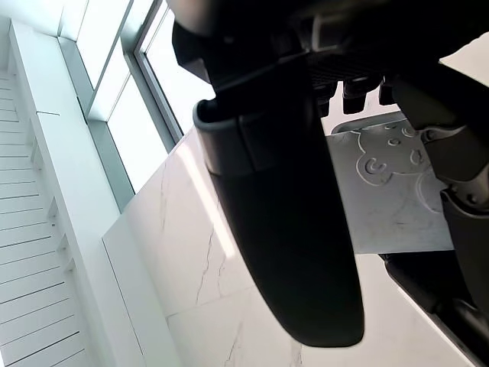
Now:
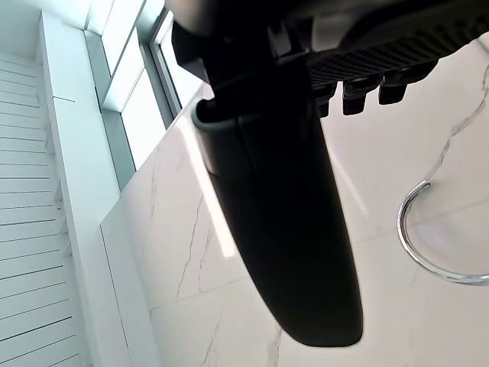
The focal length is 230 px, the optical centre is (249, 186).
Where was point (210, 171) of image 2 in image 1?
on the gripper
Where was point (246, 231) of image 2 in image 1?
on the gripper
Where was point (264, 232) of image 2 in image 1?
on the gripper
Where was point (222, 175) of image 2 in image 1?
on the gripper
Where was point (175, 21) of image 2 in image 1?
on the gripper
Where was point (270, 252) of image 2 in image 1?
on the gripper
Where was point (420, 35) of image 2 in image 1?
on the gripper
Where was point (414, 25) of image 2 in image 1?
on the gripper
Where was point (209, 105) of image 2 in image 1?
on the gripper
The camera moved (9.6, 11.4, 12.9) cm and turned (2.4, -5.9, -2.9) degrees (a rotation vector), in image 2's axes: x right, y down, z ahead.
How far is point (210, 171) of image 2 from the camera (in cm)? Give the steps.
Match in image 1: it moves with the camera, so can't triangulate
Depth by eye: about 5.5 cm
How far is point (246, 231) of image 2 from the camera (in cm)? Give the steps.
Match in image 1: it moves with the camera, so can't triangulate
Depth by eye: about 5.5 cm
